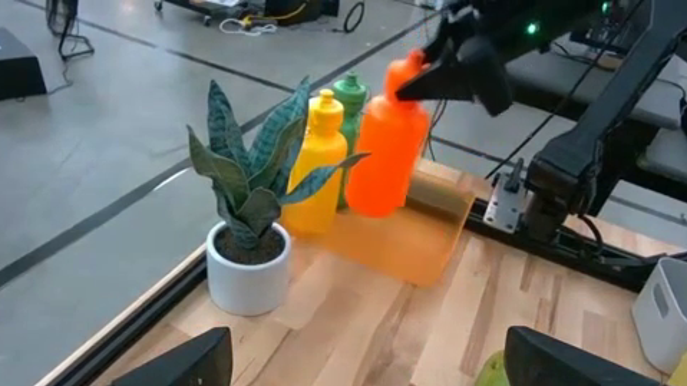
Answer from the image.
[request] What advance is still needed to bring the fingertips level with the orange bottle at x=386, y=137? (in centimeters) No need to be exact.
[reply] About 42 centimetres
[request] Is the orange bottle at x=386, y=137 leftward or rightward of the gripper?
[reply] Right
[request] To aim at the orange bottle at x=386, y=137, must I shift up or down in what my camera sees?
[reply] Up
